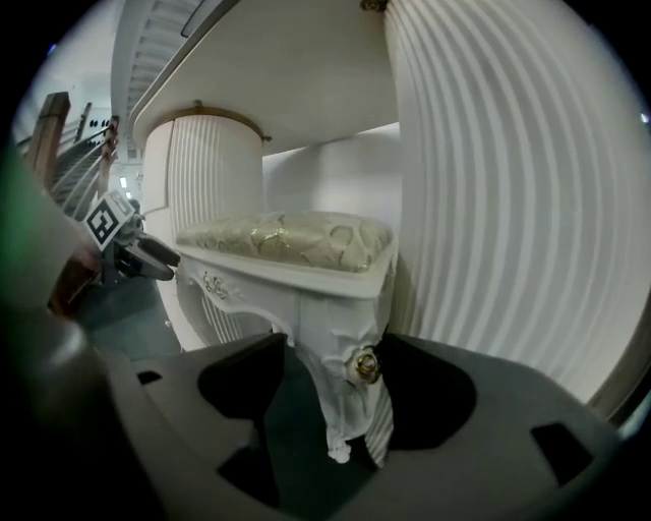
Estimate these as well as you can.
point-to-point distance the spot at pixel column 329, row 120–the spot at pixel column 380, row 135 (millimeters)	187
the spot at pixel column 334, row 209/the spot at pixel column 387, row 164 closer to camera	spot at pixel column 387, row 164
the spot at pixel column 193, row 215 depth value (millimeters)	280
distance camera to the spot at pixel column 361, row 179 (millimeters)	514
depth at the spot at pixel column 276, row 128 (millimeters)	404
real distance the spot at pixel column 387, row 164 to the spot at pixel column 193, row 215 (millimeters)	583
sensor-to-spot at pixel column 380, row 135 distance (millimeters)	436
